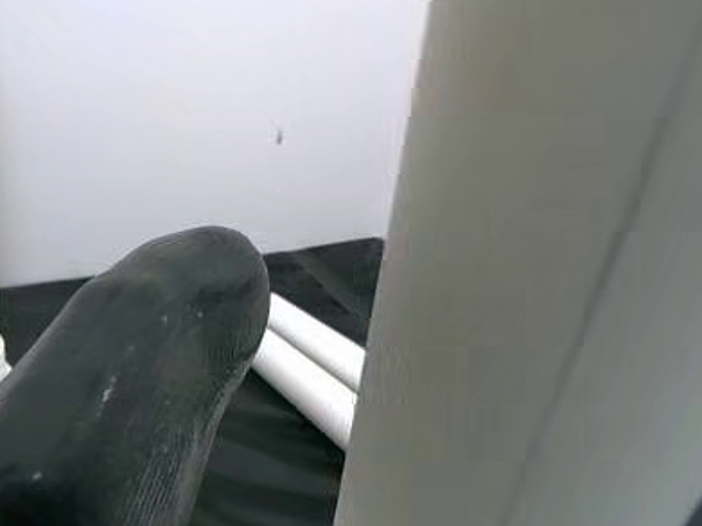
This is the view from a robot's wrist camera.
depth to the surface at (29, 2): 49.2 cm
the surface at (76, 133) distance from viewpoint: 55.1 cm
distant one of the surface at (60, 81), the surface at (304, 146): the surface at (304, 146)
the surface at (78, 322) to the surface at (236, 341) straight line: 2.1 cm
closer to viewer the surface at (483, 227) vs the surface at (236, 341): the surface at (483, 227)
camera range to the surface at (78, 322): 7.0 cm
